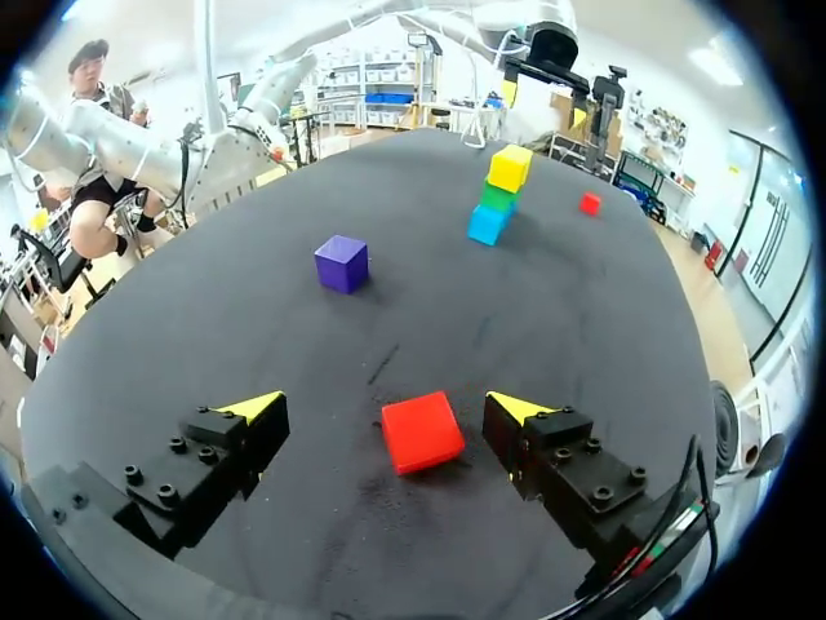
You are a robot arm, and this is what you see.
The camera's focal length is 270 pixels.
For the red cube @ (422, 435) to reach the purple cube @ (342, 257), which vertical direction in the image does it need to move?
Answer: up
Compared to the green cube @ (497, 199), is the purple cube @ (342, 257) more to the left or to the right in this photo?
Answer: left
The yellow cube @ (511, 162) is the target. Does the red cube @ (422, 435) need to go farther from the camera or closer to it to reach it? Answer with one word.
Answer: farther
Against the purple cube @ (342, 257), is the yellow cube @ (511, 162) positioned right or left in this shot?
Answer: right
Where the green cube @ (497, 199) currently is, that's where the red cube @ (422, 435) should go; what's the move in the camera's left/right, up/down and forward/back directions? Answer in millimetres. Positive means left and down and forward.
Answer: [-90, -158, +138]
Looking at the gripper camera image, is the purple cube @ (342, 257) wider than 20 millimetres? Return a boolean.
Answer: true
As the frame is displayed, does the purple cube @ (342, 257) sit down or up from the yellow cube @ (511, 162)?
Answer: down
